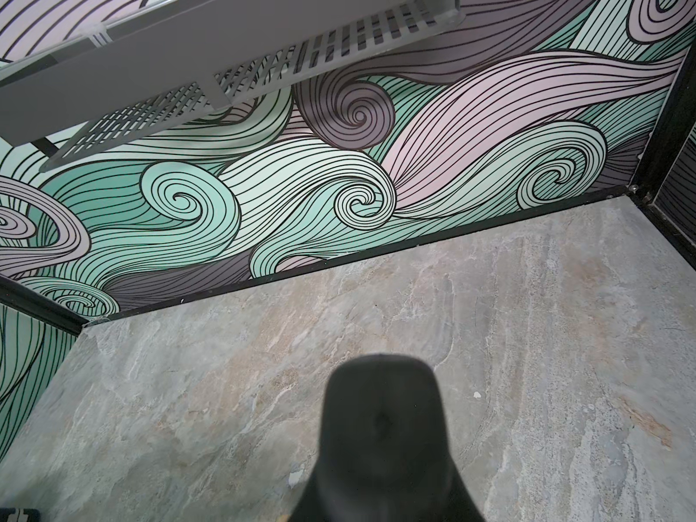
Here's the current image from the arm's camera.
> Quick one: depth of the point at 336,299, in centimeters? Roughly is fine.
52 cm.
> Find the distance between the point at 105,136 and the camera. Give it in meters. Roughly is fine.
Around 0.31 m.
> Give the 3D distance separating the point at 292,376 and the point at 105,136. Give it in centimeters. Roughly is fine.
~35 cm
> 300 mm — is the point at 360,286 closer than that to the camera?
No.
